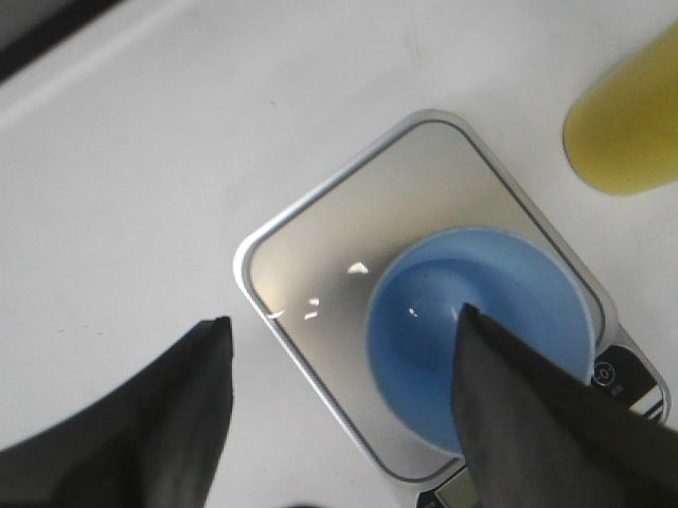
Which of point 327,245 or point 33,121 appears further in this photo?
point 33,121

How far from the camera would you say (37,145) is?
28.6cm

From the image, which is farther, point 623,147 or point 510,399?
point 623,147

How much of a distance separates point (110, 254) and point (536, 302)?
0.21 metres

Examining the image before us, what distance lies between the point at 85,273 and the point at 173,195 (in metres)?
0.06

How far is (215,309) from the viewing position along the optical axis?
0.28 metres

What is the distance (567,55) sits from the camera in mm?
298

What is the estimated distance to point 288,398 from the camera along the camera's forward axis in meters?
0.28

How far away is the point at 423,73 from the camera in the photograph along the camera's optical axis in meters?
0.29

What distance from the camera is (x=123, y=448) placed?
0.07 metres

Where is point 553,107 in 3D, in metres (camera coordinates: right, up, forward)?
(0.120, 0.069, 0.295)

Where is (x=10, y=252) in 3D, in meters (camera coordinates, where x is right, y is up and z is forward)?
(-0.176, -0.012, 0.280)

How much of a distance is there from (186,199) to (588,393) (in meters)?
0.24

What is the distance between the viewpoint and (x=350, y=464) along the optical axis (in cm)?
27.2

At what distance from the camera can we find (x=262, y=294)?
0.802 ft

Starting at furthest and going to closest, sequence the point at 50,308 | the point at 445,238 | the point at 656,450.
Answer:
the point at 50,308 → the point at 445,238 → the point at 656,450

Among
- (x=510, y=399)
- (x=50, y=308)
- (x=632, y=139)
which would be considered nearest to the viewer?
(x=510, y=399)

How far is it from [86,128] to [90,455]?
0.859ft

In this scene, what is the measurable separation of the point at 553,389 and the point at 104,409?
6.8cm

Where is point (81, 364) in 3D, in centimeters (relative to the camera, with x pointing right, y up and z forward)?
(-13.7, -7.1, 27.6)

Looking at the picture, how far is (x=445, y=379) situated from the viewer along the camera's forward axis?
9.33 inches

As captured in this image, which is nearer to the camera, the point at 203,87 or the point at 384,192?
the point at 384,192

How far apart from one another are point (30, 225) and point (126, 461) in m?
0.26
